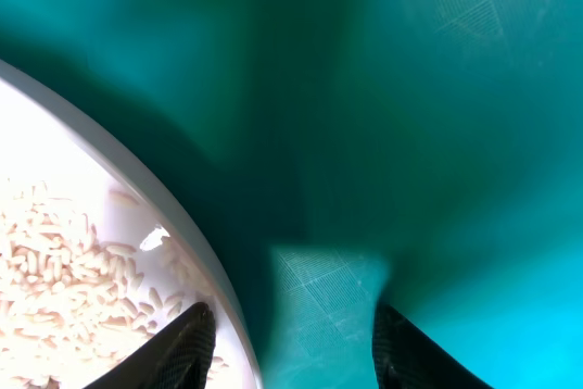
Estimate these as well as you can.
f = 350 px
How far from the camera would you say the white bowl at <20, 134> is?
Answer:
7.2 cm
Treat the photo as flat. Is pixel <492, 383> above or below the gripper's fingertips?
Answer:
Below
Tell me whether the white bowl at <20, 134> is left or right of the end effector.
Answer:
Left
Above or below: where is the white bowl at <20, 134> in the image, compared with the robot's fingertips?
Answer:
Above
